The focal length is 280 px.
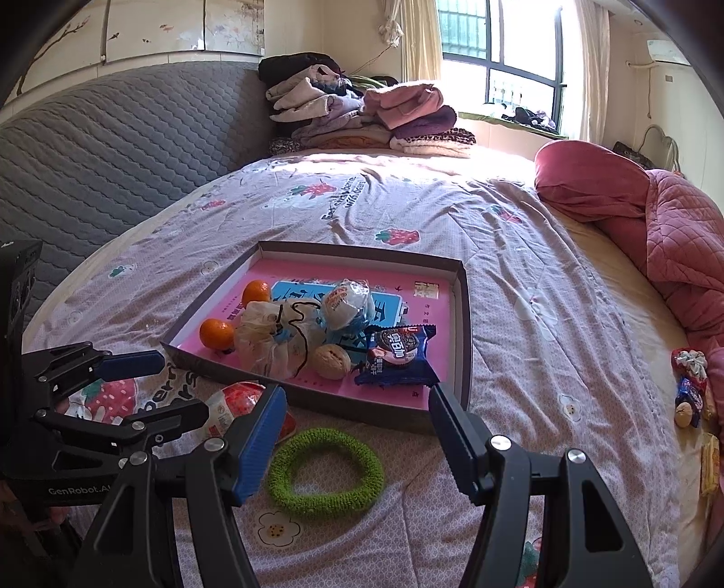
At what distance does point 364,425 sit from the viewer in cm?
21.3

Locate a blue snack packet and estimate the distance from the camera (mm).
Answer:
(398, 355), 225 mm

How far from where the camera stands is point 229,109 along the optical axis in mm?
867

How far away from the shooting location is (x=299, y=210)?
53.8 centimetres

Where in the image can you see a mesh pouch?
(272, 344)

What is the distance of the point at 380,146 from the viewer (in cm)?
109.7

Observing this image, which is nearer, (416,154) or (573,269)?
(573,269)

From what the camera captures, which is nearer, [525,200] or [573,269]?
[573,269]

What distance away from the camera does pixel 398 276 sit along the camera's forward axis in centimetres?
36.3

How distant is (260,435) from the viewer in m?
0.084

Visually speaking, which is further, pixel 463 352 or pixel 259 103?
pixel 259 103

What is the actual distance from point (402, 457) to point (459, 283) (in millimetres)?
226

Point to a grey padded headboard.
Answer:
(113, 149)

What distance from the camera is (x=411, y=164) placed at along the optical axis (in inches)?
30.33

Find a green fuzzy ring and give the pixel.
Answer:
[326, 473]

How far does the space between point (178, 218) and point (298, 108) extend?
0.911 m

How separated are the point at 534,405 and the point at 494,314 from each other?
0.131m

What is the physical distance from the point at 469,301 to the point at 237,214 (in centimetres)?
51.5

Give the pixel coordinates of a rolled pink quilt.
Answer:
(656, 217)

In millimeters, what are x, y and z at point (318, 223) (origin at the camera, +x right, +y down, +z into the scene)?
(-76, -174, 494)

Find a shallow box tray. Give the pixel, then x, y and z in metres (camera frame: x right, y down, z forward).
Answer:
(462,326), at (0.106, 0.010, 0.274)

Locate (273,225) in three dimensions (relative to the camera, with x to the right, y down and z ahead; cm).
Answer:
(-16.4, -17.5, 49.5)

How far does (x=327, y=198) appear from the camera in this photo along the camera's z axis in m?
0.573
